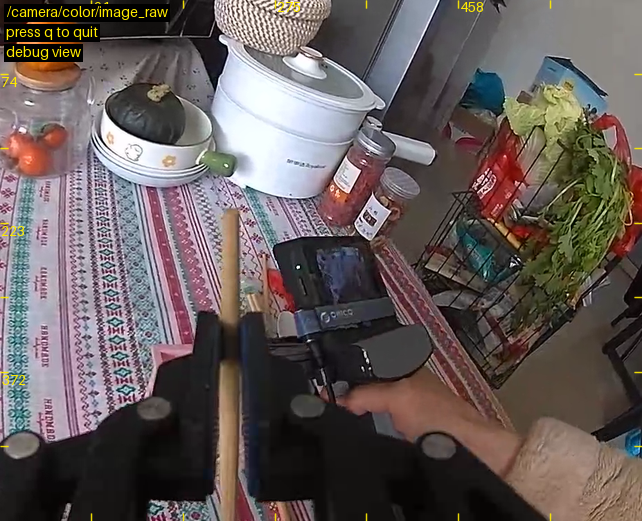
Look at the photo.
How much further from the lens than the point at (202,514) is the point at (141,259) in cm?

By about 14.8 centimeters.

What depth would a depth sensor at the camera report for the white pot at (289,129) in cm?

The camera is 53.0 centimeters from the white pot at (289,129).

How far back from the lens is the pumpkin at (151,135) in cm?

It's 46.2 centimeters away.

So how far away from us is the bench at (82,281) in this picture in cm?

I'd estimate 36.4 centimeters.

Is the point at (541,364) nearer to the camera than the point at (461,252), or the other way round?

It's the point at (461,252).

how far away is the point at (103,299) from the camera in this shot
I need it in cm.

The depth is 36.6 centimeters.

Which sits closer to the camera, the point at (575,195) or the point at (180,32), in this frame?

Pretty sure it's the point at (575,195).

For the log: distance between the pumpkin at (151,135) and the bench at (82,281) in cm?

Approximately 20.0 centimeters.

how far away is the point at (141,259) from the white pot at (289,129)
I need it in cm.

25.1 centimeters or so.

